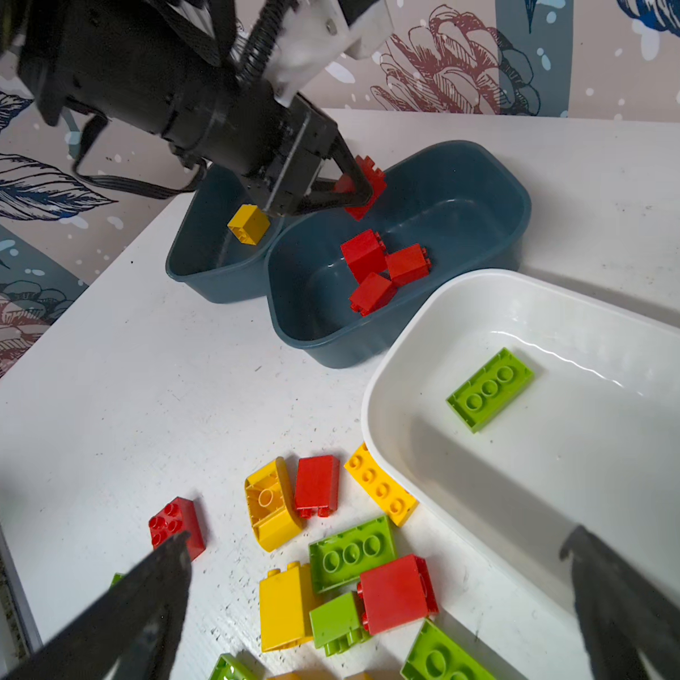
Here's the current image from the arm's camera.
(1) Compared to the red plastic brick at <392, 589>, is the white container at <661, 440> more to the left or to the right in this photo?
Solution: right
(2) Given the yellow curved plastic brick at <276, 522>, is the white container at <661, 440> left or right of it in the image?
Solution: right
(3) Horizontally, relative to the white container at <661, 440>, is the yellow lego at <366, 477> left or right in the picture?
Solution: left
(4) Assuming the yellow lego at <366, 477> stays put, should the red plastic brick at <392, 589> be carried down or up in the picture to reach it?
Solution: up
